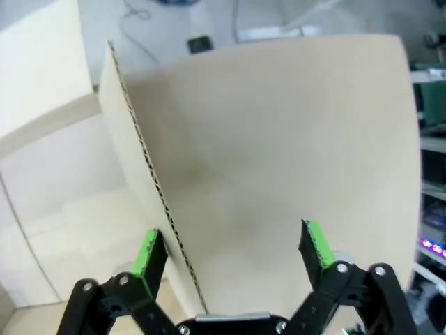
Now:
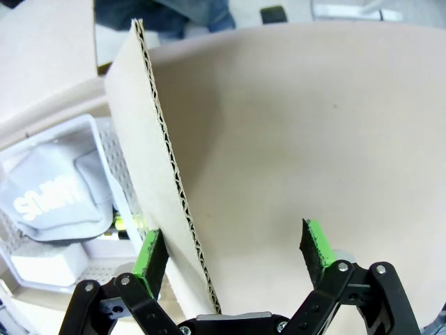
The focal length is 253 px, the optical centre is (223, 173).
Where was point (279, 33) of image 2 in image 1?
[226, 55]
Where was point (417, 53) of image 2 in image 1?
[338, 57]
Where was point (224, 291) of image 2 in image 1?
[209, 293]
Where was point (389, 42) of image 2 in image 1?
[314, 52]
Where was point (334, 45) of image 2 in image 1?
[270, 60]
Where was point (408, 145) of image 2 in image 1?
[341, 131]
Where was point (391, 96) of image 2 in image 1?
[321, 94]
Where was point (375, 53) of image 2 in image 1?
[303, 62]
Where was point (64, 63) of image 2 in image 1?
[59, 84]
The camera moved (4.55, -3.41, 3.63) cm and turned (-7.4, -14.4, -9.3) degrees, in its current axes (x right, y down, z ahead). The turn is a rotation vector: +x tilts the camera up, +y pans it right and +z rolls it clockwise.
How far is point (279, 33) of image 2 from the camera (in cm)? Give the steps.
Same point in image 1: (226, 55)
Lens distortion: too large to triangulate
Estimated depth ≈ 23.4 cm
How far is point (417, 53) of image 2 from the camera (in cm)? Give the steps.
Same point in image 1: (338, 57)
Lens distortion: too large to triangulate
Estimated depth ≈ 21.5 cm
